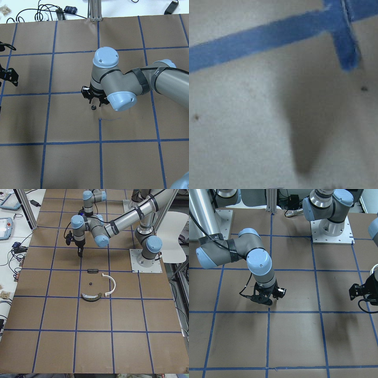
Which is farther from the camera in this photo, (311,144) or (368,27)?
(311,144)

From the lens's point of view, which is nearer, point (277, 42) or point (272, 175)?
point (277, 42)

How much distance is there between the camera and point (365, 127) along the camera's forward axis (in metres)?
0.164

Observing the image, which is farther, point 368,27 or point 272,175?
point 272,175

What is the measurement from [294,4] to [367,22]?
0.028m

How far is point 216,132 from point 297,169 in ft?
0.126

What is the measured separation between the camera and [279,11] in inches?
6.07

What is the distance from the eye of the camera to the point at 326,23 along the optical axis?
0.152m

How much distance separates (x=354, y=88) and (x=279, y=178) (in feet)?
0.173

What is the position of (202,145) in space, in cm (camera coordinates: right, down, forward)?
(-3.5, 2.2, 18.0)

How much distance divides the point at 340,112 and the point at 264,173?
1.73 inches

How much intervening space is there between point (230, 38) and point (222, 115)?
3.4 cm

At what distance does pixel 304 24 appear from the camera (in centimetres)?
15.4

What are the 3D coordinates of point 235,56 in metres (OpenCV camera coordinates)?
(-0.019, -0.015, 0.164)

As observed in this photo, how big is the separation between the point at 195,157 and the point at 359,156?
72mm

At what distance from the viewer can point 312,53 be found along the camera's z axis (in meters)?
0.157

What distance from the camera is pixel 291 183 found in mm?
178

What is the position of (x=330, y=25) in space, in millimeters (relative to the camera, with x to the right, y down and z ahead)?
(18, -26, 152)

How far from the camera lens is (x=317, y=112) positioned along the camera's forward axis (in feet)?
0.542

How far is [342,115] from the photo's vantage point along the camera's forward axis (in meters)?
0.164

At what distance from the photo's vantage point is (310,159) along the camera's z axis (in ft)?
0.567
